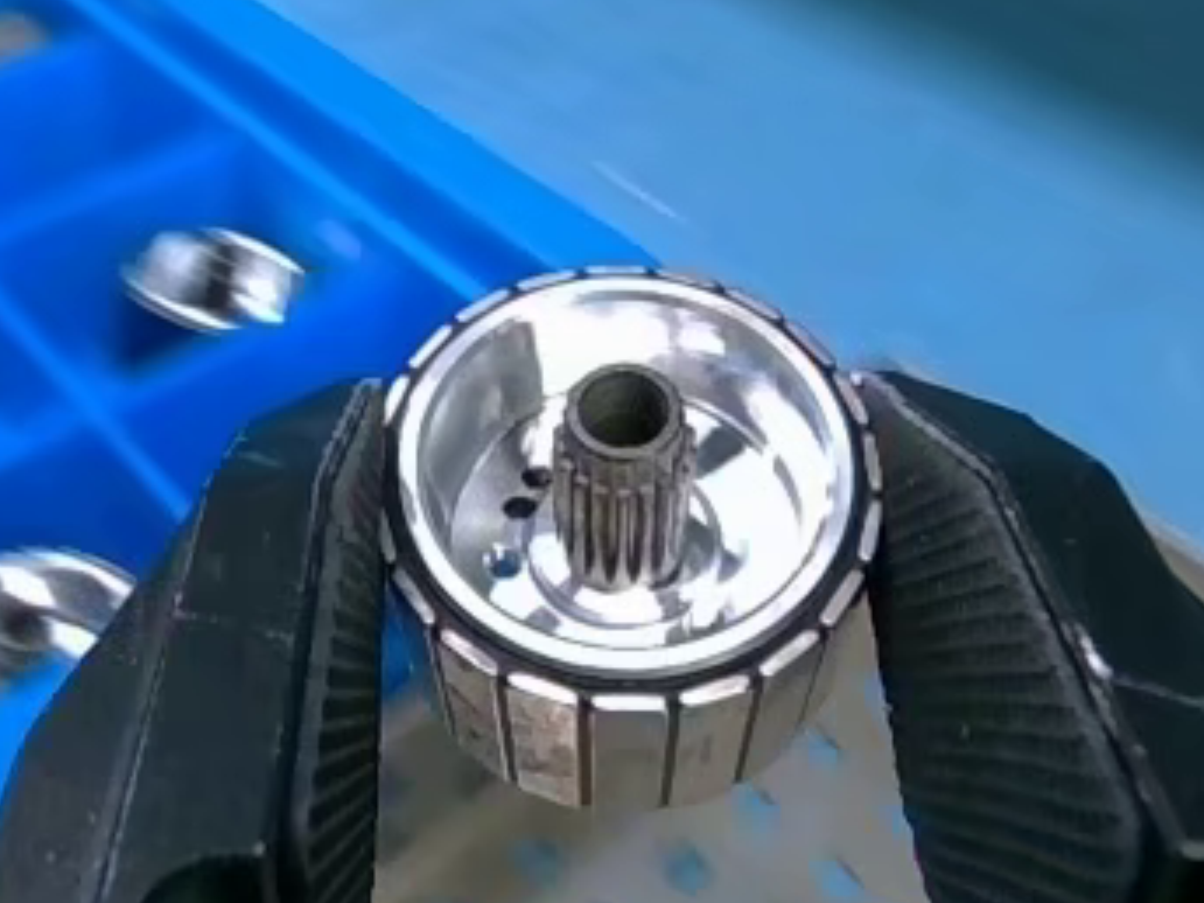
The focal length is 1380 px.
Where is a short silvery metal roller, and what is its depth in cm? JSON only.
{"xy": [631, 498], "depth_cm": 8.6}
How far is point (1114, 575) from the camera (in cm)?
7.1
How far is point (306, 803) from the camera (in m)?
0.062
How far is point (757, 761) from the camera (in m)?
0.092
